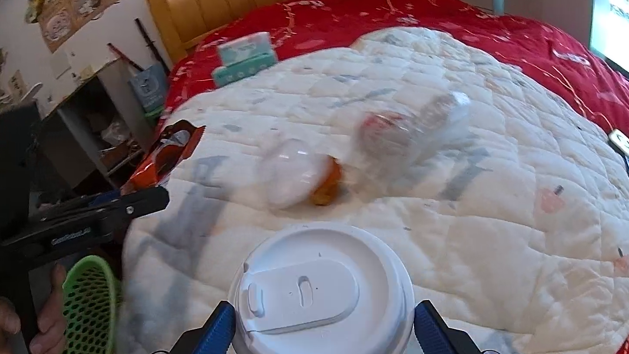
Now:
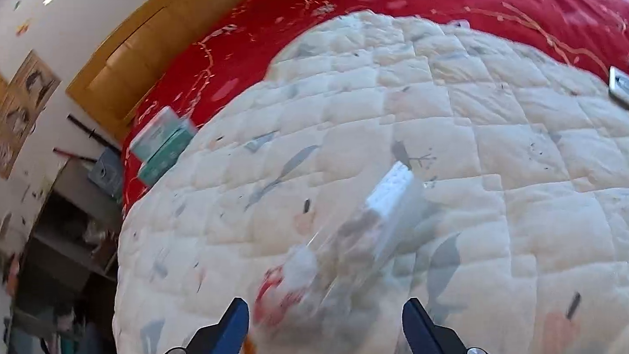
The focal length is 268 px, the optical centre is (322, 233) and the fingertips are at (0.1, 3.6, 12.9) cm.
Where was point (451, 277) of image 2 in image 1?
[484, 159]
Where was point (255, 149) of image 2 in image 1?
[342, 80]
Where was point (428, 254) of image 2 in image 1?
[467, 150]
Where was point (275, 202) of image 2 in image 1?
[358, 109]
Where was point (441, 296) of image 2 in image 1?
[477, 164]
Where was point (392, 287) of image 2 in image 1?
[444, 159]
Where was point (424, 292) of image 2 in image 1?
[466, 162]
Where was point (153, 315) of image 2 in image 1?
[215, 153]
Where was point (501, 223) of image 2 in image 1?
[514, 153]
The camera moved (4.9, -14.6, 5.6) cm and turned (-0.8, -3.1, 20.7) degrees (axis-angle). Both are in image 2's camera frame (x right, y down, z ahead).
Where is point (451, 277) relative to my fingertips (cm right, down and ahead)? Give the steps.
In image 1: (484, 159)
Lens distortion: too large to triangulate
Depth by eye ~ 14.1 cm
Right of the camera ~ 7.5 cm
Down from the camera ~ 2.5 cm
Offset = (right, down, depth) - fingertips = (7.5, 2.5, 14.1) - (0.1, 3.6, 12.9) = (7.4, -1.1, 1.2) cm
Would closing now pinch that exact spot? no
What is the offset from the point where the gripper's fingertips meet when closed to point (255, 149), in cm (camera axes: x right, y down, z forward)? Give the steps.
In image 1: (342, 80)
Lens distortion: too large to triangulate
Depth by eye ~ 33.1 cm
Right of the camera ~ -8.9 cm
Down from the camera ~ -11.1 cm
Offset = (right, down, depth) - fingertips = (-8.9, -11.1, 33.1) - (0.1, 3.6, 12.9) = (-9.0, -14.7, 20.2) cm
Would closing now pinch that exact spot? no
